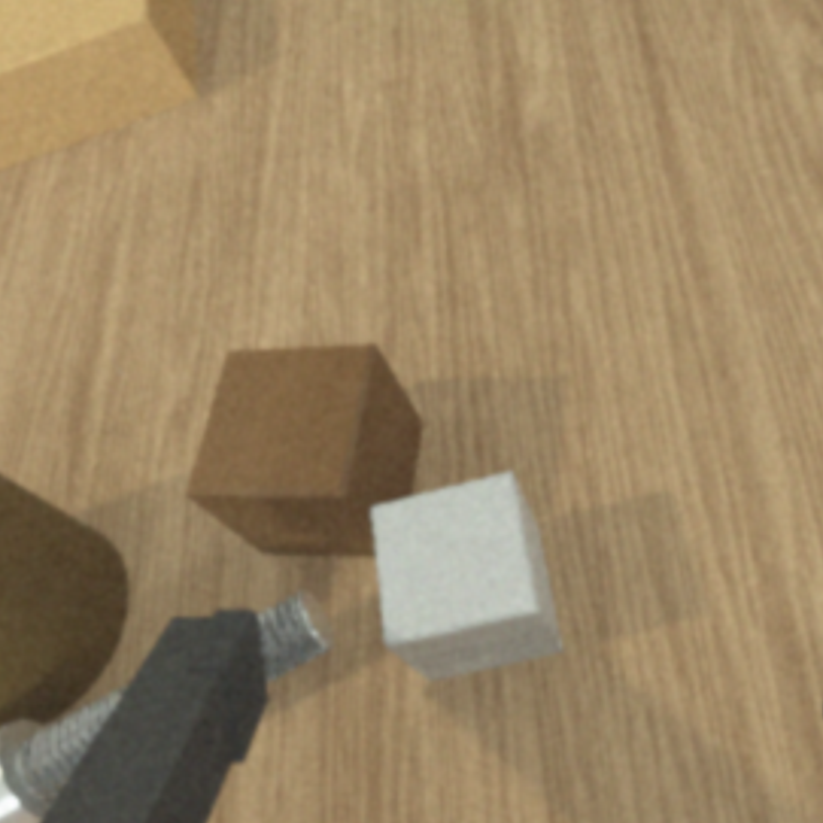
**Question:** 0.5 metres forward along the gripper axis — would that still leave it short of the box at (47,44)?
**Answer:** no

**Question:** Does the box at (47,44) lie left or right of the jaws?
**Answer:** left

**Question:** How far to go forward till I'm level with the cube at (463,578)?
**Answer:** 0.012 metres

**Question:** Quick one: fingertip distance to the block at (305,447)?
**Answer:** 0.070 metres

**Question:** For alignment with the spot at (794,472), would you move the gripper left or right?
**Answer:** right

